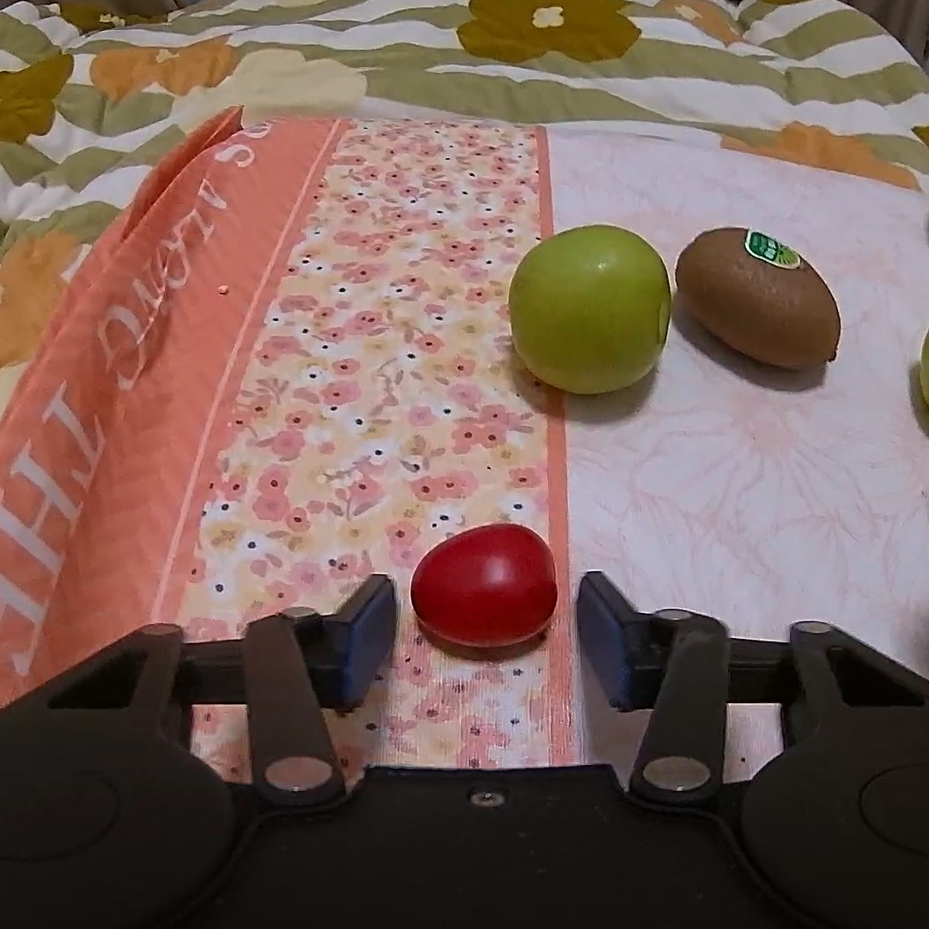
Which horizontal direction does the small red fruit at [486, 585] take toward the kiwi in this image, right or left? right
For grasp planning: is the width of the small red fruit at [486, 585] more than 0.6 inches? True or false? True
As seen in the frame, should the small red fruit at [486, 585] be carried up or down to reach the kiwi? up
